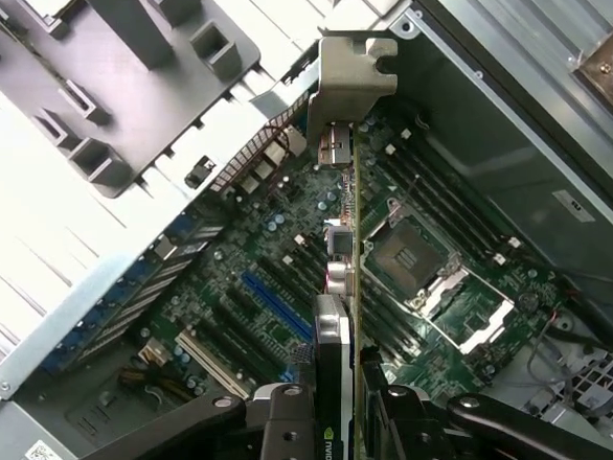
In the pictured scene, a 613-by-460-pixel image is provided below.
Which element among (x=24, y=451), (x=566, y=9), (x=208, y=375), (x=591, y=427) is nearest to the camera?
(x=24, y=451)

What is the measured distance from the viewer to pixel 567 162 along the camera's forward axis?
0.241m

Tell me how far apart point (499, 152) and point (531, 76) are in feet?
0.559

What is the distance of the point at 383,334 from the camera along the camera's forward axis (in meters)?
0.385

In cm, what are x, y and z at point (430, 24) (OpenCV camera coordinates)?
(7.2, -11.9, 23.8)

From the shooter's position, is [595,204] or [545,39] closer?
[595,204]

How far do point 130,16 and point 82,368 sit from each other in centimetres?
26.8

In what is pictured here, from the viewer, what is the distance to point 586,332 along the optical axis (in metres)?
0.408

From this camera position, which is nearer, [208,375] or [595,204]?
[595,204]

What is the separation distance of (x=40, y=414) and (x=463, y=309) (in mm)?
343

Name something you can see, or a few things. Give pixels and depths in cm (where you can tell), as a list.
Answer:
- card (335,346): 13.4 cm
- bracket (349,74)

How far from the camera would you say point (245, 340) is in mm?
383

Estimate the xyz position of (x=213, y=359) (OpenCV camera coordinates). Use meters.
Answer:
(-0.086, 0.120, 0.379)

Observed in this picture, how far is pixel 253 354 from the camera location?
15.14 inches

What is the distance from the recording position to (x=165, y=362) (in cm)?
37.4

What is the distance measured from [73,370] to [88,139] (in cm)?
19.3

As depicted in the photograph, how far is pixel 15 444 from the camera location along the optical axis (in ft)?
0.784

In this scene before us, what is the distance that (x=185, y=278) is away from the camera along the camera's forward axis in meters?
0.385
